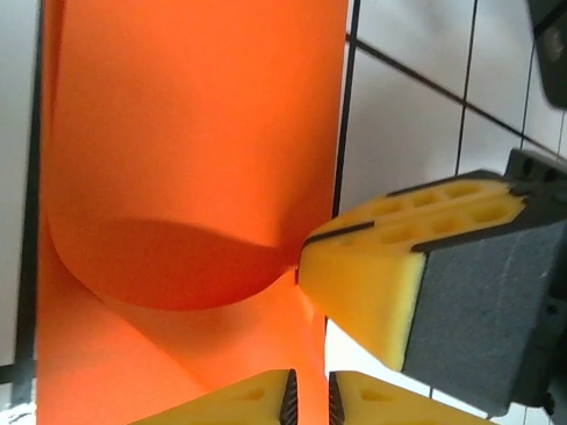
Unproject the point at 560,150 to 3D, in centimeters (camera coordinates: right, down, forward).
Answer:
(23.9, -5.4, 38.4)

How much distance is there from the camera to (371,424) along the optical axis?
0.068 m

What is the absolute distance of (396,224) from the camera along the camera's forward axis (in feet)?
0.428

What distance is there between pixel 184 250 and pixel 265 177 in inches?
1.37

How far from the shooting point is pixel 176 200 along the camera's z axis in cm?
12.0

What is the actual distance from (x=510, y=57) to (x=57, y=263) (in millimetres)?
281

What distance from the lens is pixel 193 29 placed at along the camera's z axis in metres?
0.119

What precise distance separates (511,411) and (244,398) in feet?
1.194

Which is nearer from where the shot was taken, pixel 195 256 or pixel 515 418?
pixel 195 256

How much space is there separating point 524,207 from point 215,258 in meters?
0.085

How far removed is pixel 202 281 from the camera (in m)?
0.128

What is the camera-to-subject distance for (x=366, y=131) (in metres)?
0.177

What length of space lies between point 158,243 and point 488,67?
221 mm

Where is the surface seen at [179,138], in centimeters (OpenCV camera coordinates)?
(-2.6, -1.9, 11.9)

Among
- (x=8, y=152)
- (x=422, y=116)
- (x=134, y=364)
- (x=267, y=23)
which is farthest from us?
(x=422, y=116)

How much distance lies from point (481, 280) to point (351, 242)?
0.036 metres

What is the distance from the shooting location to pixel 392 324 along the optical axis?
0.116 m

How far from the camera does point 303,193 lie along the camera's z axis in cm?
15.4

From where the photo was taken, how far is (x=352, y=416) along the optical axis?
0.230 feet

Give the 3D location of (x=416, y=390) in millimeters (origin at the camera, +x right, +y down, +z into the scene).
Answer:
(67, 90, 227)

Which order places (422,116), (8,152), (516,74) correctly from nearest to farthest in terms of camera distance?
(8,152) → (422,116) → (516,74)
